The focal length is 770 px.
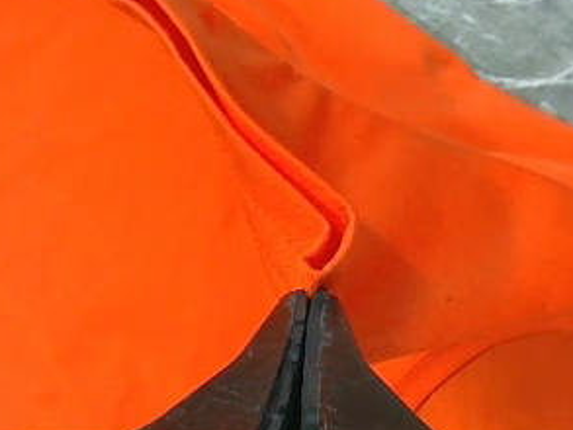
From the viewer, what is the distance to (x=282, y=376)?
0.102 metres

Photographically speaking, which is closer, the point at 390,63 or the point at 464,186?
the point at 464,186

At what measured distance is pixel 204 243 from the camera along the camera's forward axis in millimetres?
335

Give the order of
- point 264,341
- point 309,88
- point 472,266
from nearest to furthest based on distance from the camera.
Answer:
point 264,341 → point 472,266 → point 309,88

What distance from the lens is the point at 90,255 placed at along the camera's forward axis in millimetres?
354

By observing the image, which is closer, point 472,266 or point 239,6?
point 472,266

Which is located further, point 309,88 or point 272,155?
point 309,88

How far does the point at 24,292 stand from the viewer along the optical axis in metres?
0.363

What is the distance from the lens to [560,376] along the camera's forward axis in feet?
0.949

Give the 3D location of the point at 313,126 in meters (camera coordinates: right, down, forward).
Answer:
(0.008, -0.027, 0.231)

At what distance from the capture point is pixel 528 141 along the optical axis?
0.962 ft

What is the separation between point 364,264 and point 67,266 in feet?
0.670

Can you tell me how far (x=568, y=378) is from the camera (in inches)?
11.36

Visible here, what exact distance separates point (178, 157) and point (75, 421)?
0.126 meters

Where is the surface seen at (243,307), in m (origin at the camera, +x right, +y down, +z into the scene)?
(-0.018, 0.039, 0.326)

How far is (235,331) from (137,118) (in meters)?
0.106

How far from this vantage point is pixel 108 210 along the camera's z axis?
0.353m

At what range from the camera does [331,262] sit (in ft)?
0.527

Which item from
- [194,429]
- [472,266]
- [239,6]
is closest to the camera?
[194,429]

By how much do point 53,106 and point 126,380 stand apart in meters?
0.131

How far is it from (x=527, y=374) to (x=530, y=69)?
0.122 m

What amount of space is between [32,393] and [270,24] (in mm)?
197

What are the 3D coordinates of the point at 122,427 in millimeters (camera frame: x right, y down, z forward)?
(-72, 93, 342)
